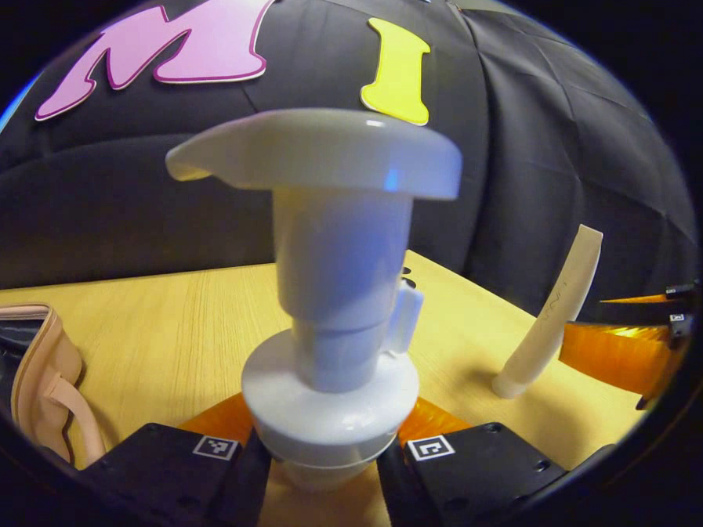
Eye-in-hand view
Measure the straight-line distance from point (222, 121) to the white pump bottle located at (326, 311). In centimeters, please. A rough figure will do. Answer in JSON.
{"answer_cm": 33}
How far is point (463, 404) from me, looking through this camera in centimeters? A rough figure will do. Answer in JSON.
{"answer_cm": 17}
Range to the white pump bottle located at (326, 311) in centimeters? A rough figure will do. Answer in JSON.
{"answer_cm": 5}
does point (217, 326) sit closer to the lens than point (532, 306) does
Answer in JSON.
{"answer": true}
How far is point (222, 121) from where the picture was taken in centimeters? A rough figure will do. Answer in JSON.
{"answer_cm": 24}
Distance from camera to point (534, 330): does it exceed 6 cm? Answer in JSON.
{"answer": true}
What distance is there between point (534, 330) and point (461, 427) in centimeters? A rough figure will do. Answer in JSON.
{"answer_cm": 12}
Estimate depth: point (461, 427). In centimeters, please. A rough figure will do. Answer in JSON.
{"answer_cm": 8}
